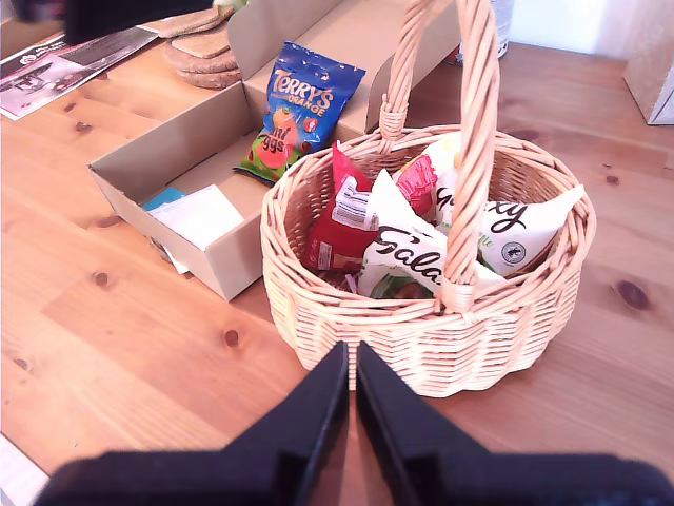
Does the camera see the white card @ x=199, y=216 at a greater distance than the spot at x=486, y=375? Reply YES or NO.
YES.
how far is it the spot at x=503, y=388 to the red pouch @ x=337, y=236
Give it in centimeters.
16.3 centimeters.
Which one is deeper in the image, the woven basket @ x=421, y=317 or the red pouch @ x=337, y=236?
The red pouch.
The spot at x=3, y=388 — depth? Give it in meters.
0.384 meters.
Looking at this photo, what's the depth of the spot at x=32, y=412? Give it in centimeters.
36.7 centimeters.
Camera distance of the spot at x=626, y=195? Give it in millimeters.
464 millimeters.
